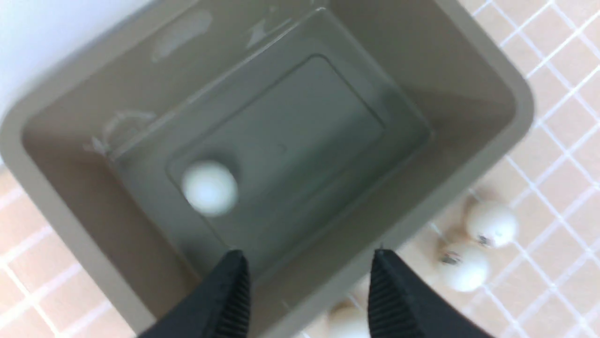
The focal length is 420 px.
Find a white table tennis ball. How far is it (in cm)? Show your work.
Location: (209, 184)
Opposite edges: (189, 203), (230, 173)
Apparent size = √((230 − 189)² + (203 − 173)²) = 51 px
Actual size ≈ 3.9 cm
Distance = focal length × actual size ÷ apparent size = 420 × 3.9 ÷ 51 = 32.1 cm
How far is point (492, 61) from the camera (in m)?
0.31
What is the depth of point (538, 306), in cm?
37.0
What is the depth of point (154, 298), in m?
0.26
